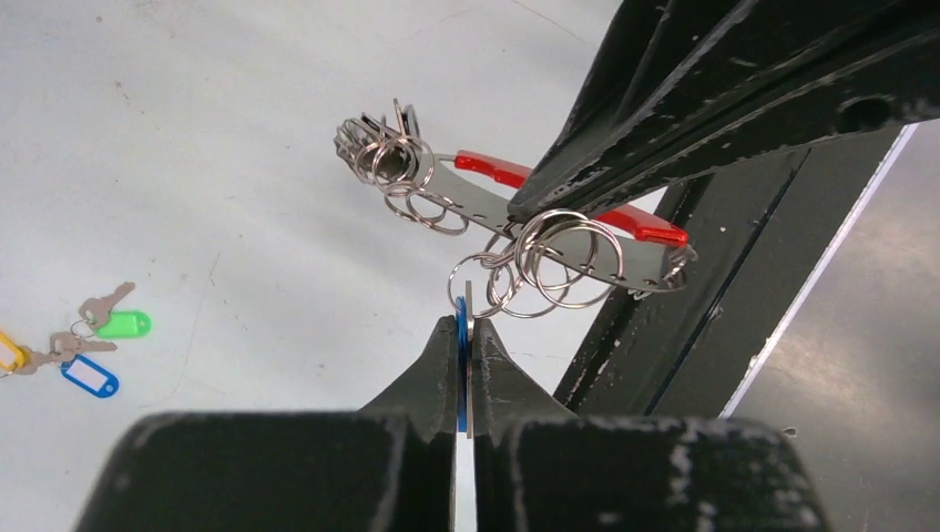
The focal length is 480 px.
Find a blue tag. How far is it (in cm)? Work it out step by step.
Position in the image: (83, 371)
Endpoints: (68, 362), (114, 392)
Size in the image = √((114 − 68)² + (392 − 362)²) = 55 px
True size ≈ 4.6 cm
Distance from the camera = focal length × true size / size in the image = 480 × 4.6 / 55 = 40.1 cm
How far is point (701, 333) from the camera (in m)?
0.411
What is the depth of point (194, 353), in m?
0.411
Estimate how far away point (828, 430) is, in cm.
43.3
